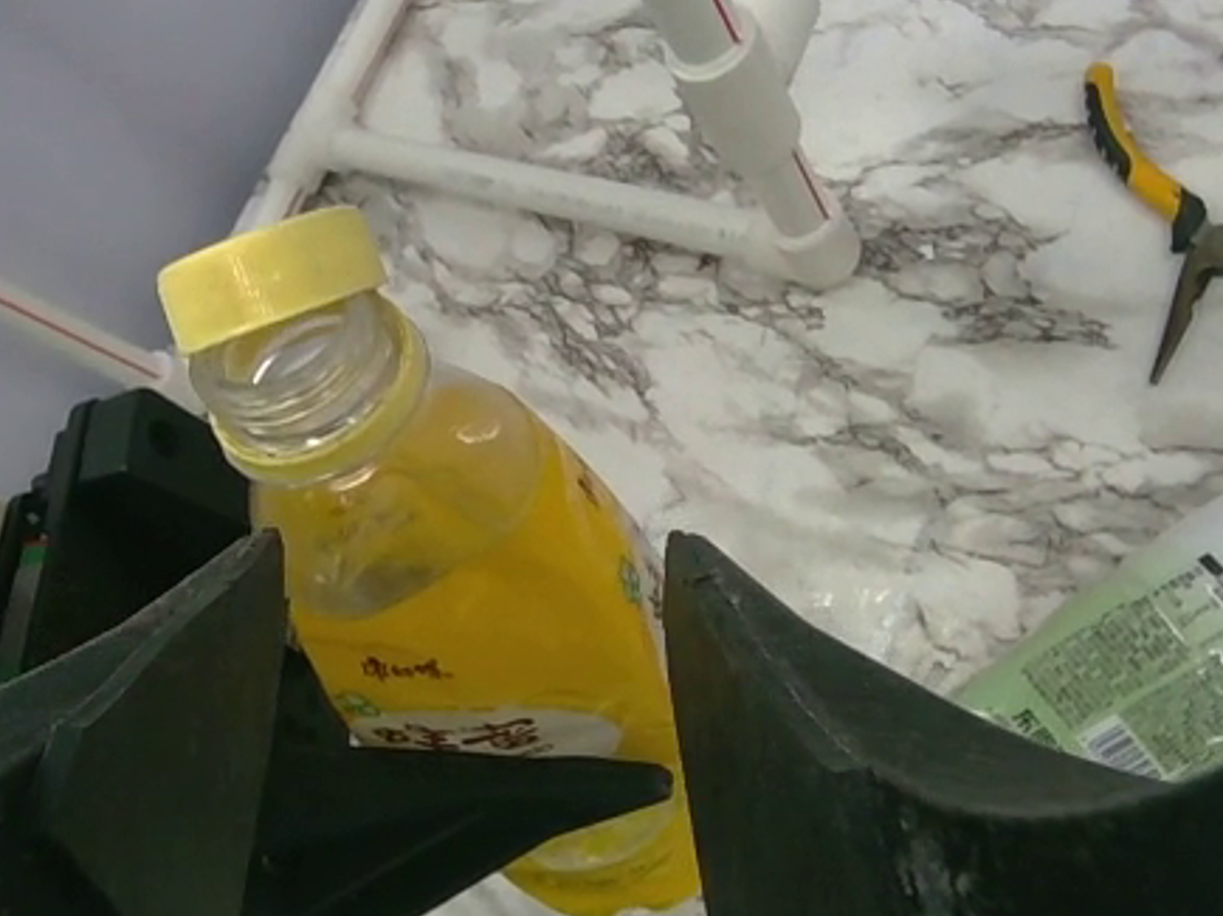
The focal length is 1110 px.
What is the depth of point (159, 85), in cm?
74.4
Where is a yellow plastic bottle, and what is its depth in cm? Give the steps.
Position in the image: (469, 579)
Endpoints: (300, 634), (615, 504)
Apparent span = sqrt((615 - 300)**2 + (634 - 504)**2) = 341 px
Real span ~ 5.9 cm
Depth = focal length * real span / apparent span = 1110 * 5.9 / 341 = 19.2 cm
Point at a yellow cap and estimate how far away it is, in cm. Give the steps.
Position in the image: (308, 263)
Endpoints: (167, 312), (369, 240)
Apparent span = sqrt((369 - 167)**2 + (312 - 240)**2) = 214 px
Real span ~ 2.8 cm
Depth = focal length * real span / apparent span = 1110 * 2.8 / 214 = 14.5 cm
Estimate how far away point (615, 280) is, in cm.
58.8
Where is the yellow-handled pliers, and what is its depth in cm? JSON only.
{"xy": [1221, 249], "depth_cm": 43.0}
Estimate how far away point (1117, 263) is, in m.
0.459
